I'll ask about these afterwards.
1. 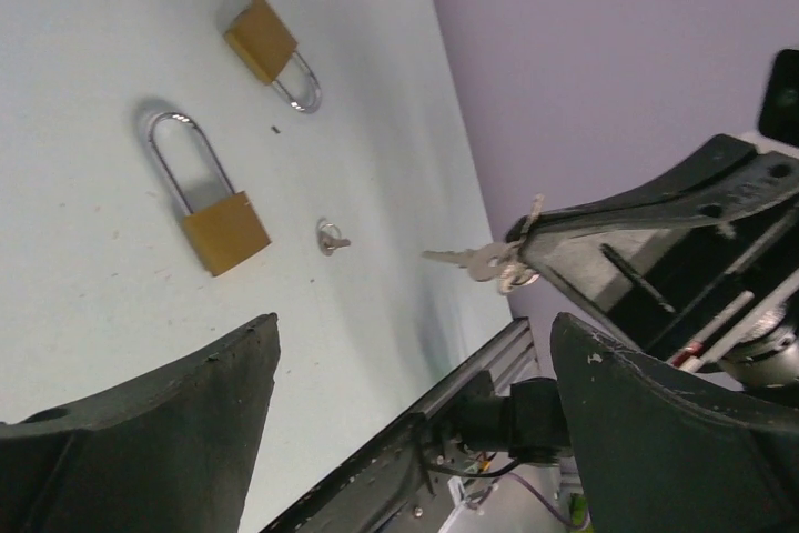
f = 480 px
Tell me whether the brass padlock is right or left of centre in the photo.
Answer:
Left.
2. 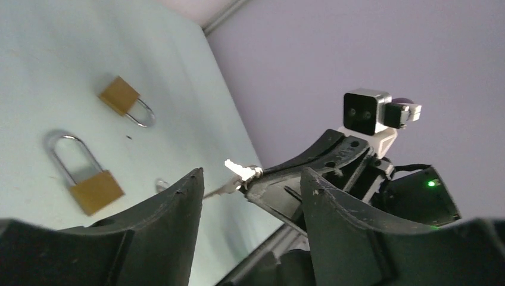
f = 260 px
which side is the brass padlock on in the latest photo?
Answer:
Left.
